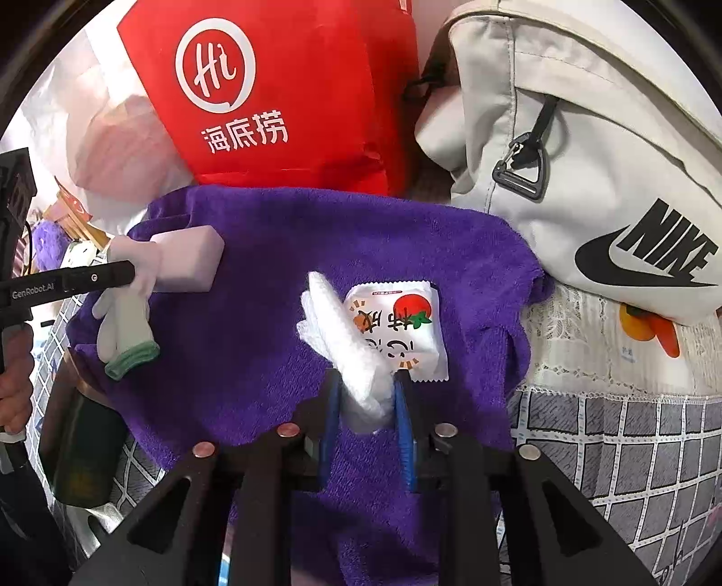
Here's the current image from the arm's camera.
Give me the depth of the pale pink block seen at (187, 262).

That's 18.4 cm.

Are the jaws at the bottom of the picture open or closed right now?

They are closed around something soft and white.

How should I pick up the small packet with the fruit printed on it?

Gently, by its crimped edge

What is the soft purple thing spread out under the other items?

A purple towel or cloth

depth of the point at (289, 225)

That's 21.5 cm.

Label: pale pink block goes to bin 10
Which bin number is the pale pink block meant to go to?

The pale pink block should go to bin 10.

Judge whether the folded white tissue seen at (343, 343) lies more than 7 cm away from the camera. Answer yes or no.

Yes.

